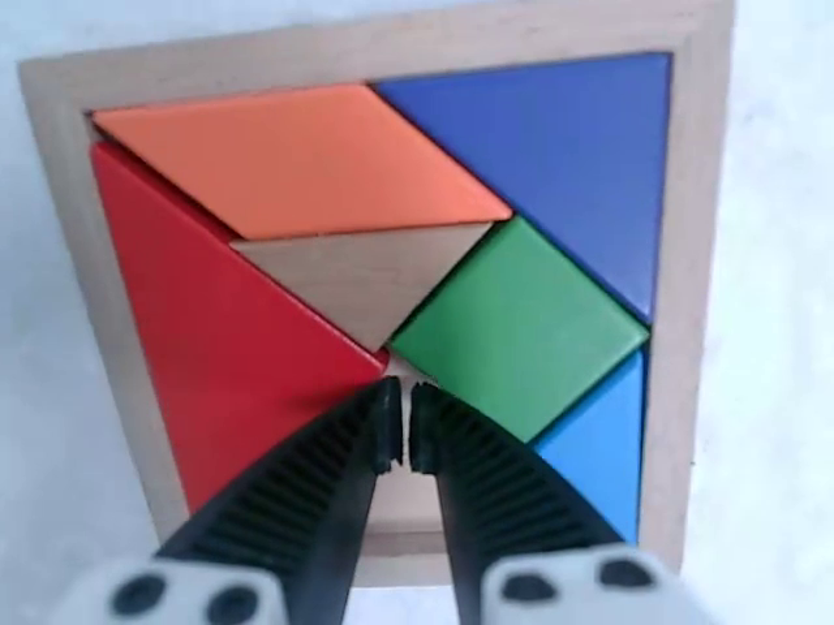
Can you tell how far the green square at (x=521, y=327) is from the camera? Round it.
11 centimeters

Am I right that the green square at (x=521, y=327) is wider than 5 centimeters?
no

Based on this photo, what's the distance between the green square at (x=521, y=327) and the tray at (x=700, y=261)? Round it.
3 centimeters

